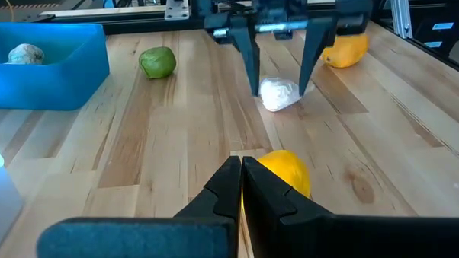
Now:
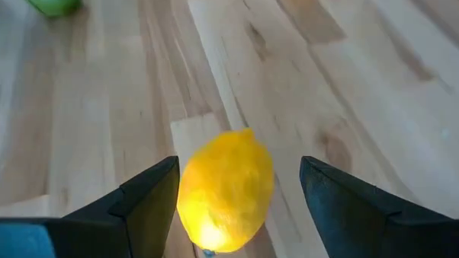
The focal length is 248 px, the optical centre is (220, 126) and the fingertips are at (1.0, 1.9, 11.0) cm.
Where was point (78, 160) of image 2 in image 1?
[162, 166]
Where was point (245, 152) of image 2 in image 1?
[291, 160]
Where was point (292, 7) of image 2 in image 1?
[325, 89]
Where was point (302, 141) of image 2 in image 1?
[332, 175]
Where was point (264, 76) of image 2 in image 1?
[302, 129]
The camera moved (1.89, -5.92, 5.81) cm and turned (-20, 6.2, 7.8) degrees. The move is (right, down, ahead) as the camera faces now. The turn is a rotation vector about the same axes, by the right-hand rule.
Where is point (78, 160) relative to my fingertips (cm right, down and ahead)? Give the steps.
Match in image 1: (162, 166)
Lens distortion: small
Without the rotation = (162, 166) rotated by (20, -6.2, -7.8) degrees = (133, 88)
Parallax in y = 88 − 160 = -72 px
Pixels from centre = 88 − 126 = -38 px
Depth = (focal length × move down − pixels from centre × move ahead) ÷ parallax = (248 × (-5.92) − (-38) × 5.81) ÷ (-72) = (-1468.16 − (-220.78)) ÷ (-72) = -1247.38 ÷ (-72) = 17.3 cm
Right of the camera ≈ -10.0 cm
Down from the camera ≈ 2.5 cm
Offset = (right, down, depth) − fingertips = (-10.0, 2.5, 17.3) − (1.0, 1.9, 11.0) = (-11.0, 0.6, 6.3) cm
Between the fingers? no
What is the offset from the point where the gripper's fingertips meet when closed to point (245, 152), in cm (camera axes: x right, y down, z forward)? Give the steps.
Match in image 1: (291, 160)
Lens distortion: small
Without the rotation = (291, 160) rotated by (20, -6.2, -7.8) degrees = (262, 65)
Parallax in y = 65 − 152 = -87 px
Pixels from centre = 65 − 126 = -61 px
Depth = (focal length × move down − pixels from centre × move ahead) ÷ parallax = (248 × (-5.92) − (-61) × 5.81) ÷ (-87) = (-1468.16 − (-354.41)) ÷ (-87) = -1113.75 ÷ (-87) = 12.8 cm
Right of the camera = (x − centre x) × depth ÷ focal length = (245 − 220) × 12.8 ÷ 248 = 1.3 cm
Down from the camera = (y − centre y) × depth ÷ focal length = (152 − 126) × 12.8 ÷ 248 = 1.3 cm
Offset = (right, down, depth) − fingertips = (1.3, 1.3, 12.8) − (1.0, 1.9, 11.0) = (0.3, -0.6, 1.8) cm
Between the fingers? no
